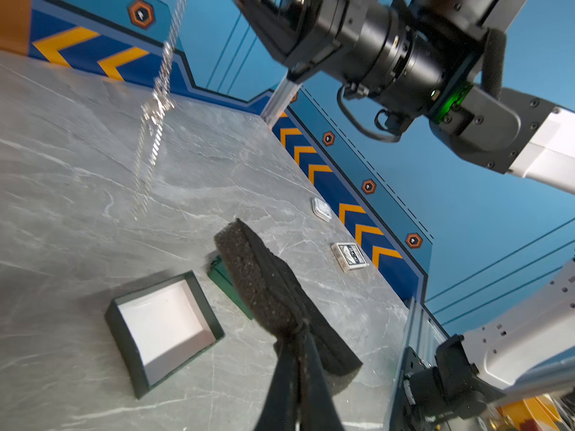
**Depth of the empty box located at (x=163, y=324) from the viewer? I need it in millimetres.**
roughly 272 millimeters

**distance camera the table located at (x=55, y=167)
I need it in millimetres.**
roughly 301 millimeters

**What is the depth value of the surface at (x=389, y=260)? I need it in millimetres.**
roughly 734 millimeters

